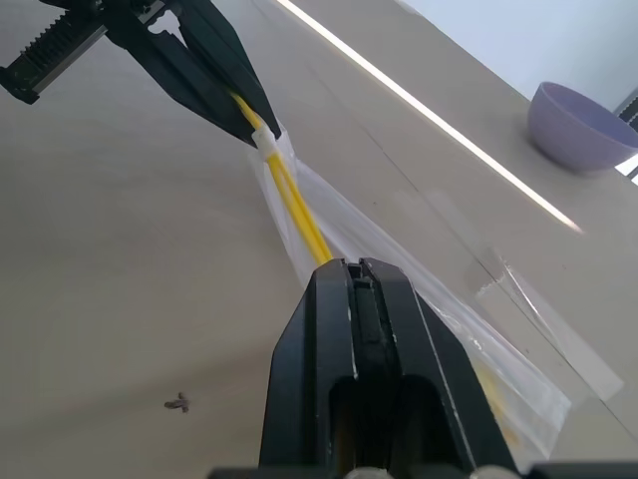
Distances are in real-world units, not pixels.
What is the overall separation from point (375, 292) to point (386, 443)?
0.026 m

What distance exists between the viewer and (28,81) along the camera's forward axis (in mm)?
146

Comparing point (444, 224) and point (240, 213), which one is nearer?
point (240, 213)

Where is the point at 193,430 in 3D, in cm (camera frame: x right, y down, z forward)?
(-3.9, 6.4, 12.9)

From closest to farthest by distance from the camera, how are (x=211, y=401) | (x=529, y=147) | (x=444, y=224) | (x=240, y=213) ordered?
1. (x=211, y=401)
2. (x=240, y=213)
3. (x=444, y=224)
4. (x=529, y=147)

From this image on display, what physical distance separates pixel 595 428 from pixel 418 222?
14.9cm

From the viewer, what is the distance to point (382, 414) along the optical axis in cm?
6.3

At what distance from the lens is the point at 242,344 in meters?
0.157

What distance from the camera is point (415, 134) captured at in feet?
1.209

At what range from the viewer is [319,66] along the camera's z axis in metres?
0.397

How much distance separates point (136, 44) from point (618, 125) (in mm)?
583

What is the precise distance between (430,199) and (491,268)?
0.068 meters

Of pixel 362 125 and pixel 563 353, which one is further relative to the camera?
pixel 362 125

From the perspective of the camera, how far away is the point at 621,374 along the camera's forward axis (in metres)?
0.234

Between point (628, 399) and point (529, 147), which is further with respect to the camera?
point (529, 147)

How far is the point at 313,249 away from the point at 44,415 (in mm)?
99

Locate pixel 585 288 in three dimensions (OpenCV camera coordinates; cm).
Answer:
(20.5, 3.8, 28.9)

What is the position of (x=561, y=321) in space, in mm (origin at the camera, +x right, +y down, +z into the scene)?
(161, 54, 249)

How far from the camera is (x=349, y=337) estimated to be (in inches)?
2.53

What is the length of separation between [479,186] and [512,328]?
0.157m

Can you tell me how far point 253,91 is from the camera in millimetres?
163

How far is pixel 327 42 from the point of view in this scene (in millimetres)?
457

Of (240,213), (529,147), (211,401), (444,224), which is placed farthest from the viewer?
(529,147)
